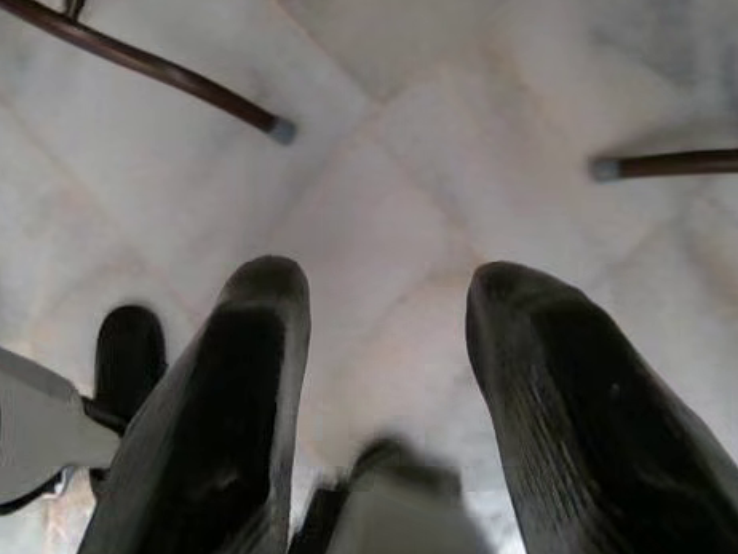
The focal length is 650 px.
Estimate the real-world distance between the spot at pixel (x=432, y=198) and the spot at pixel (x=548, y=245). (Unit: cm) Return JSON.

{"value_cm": 12.4}

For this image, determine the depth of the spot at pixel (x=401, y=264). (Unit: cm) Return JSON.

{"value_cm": 65.6}

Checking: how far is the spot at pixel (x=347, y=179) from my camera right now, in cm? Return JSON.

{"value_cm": 66.3}

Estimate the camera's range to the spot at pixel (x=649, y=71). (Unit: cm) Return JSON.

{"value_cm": 68.7}

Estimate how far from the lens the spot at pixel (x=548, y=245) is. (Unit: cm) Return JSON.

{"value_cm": 65.8}

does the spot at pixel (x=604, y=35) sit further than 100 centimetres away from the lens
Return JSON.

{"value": false}

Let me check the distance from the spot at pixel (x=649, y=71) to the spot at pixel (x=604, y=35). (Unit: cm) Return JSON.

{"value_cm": 5.9}

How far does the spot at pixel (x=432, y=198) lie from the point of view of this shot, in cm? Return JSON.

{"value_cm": 66.1}

